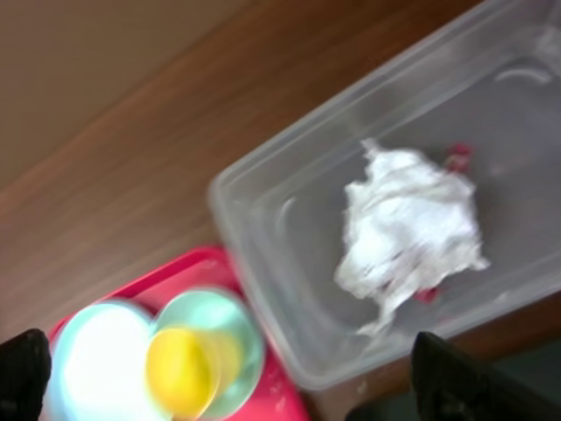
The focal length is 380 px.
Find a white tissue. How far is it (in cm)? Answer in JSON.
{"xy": [413, 241], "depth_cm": 31.2}
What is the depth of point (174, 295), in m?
0.439
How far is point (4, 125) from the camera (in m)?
0.499
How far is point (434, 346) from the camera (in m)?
0.084
